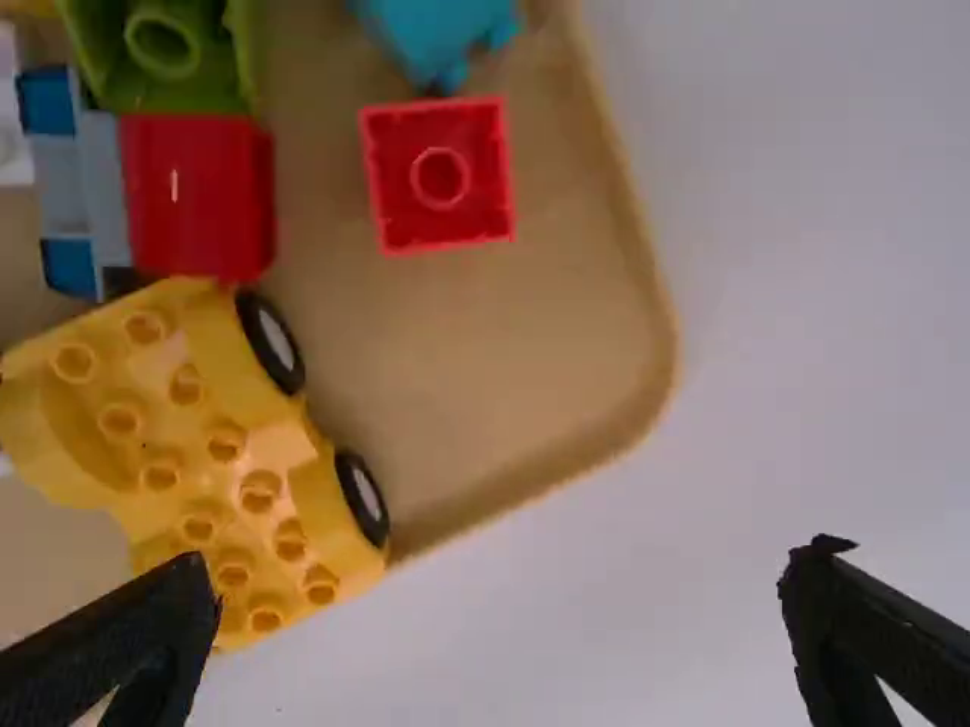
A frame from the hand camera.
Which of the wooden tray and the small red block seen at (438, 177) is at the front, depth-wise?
small red block
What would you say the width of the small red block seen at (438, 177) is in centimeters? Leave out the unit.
3.1
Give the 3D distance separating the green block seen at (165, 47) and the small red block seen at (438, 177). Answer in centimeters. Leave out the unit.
6.0
